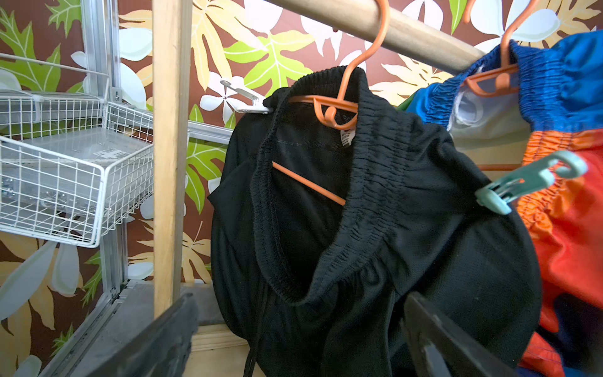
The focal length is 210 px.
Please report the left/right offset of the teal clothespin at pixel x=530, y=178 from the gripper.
130 mm to the right
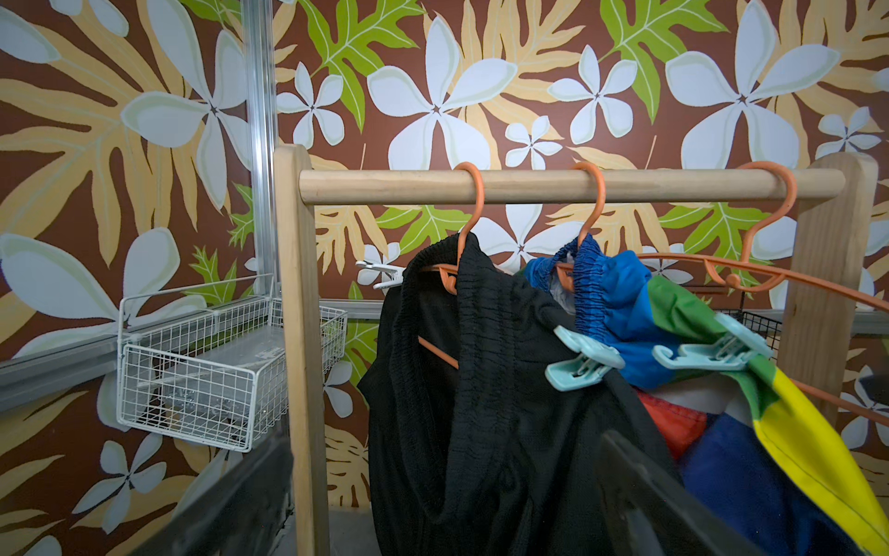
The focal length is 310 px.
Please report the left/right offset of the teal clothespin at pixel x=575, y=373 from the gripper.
78 mm to the right
